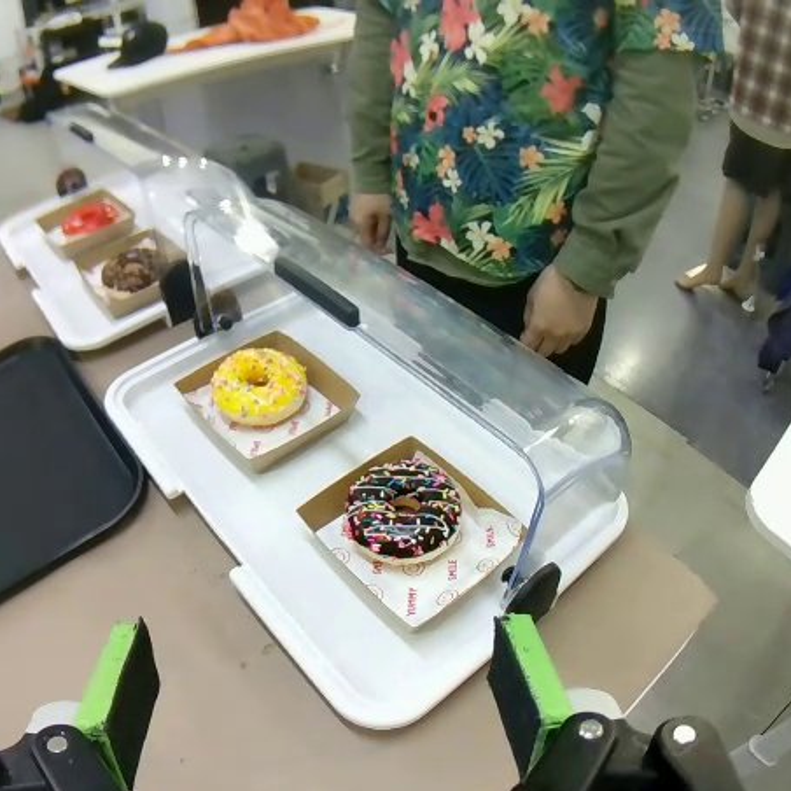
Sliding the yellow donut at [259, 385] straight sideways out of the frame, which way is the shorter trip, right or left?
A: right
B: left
B
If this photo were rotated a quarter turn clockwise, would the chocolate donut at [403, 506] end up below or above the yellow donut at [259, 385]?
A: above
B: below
B
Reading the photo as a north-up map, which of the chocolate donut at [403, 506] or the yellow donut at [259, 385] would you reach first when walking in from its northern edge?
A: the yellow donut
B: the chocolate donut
A
